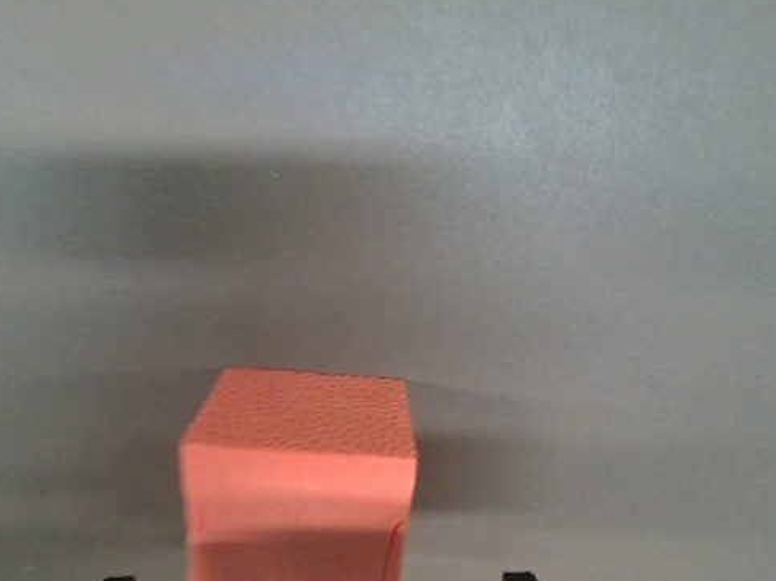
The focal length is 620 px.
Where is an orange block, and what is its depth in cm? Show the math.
Location: (297, 458)
Edge pixels: (186, 505), (406, 521)
Apparent span = √((406 − 186)² + (521 − 505)²) = 221 px
True span ≈ 5.9 cm
Distance from the camera = focal length × true span ÷ apparent span = 620 × 5.9 ÷ 221 = 16.6 cm
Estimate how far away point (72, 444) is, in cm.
21.3
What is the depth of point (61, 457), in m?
0.215
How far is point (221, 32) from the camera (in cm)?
17.3
